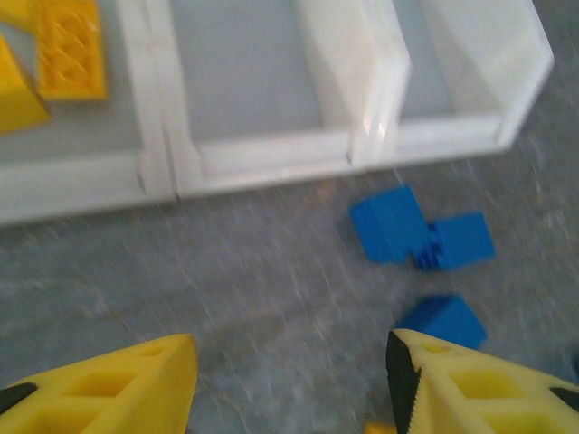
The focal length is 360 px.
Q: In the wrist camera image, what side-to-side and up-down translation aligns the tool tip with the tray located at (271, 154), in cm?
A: 1.0 centimeters to the left and 1.7 centimeters up should do it.
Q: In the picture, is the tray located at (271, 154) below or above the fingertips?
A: The tray located at (271, 154) appears above the fingertips in the picture.
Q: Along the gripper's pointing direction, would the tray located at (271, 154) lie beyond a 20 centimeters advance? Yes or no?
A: No
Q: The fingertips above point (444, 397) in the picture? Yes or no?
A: Yes.
